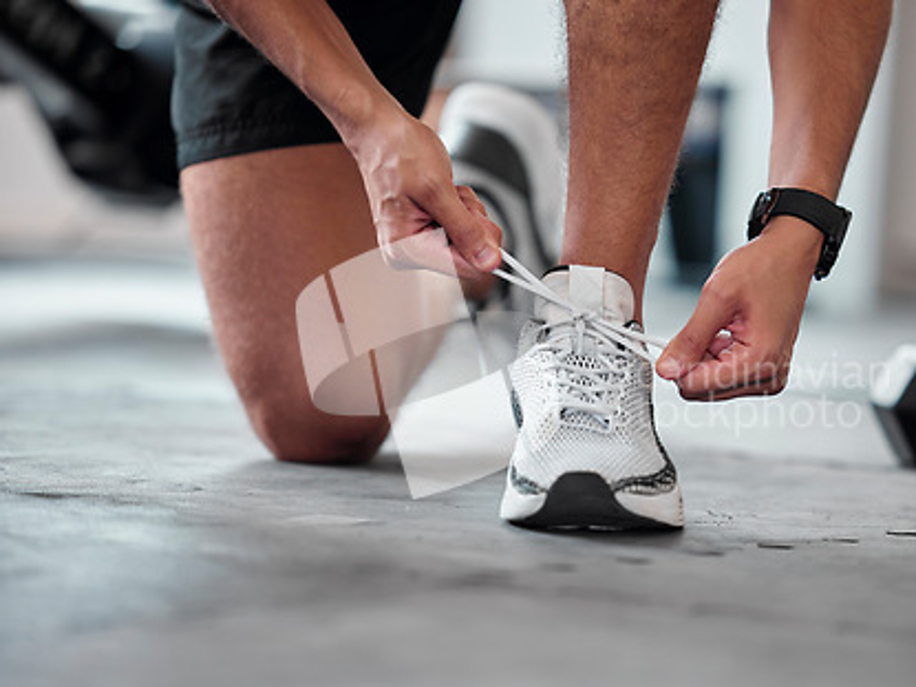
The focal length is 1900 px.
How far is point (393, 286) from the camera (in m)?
1.532
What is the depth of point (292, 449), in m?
1.464
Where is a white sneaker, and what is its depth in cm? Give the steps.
Location: (586, 414)
Edge pixels: (572, 268), (597, 526)
Span in pixels = √((597 - 572)² + (526 - 268)²) = 259 px
Real span ≈ 16.2 cm
Distance from the camera = focal length · real span / span in pixels = 1900 · 16.2 / 259 = 118.8 cm
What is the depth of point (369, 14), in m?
1.443
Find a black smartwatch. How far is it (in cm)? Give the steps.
Location: (806, 213)
Edge pixels: (758, 197), (842, 237)
Span in pixels = √((842 - 758)² + (237 - 197)²) = 93 px
Real span ≈ 5.9 cm
Distance from the camera = focal length · real span / span in pixels = 1900 · 5.9 / 93 = 120.5 cm
